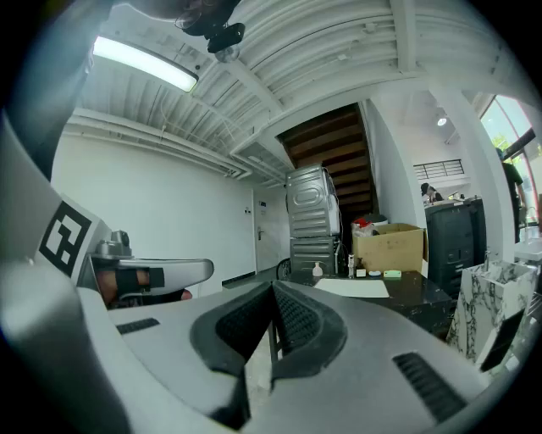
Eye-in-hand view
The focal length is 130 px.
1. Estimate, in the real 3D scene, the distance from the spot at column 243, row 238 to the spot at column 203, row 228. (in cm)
approx. 92.3cm
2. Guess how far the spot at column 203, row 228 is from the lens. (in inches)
approx. 81.6in
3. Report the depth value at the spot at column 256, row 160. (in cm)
approx. 226.8cm
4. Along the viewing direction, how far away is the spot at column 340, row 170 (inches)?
approx. 77.9in
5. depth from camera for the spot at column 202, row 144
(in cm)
approx. 199.7cm
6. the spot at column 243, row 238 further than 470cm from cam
no
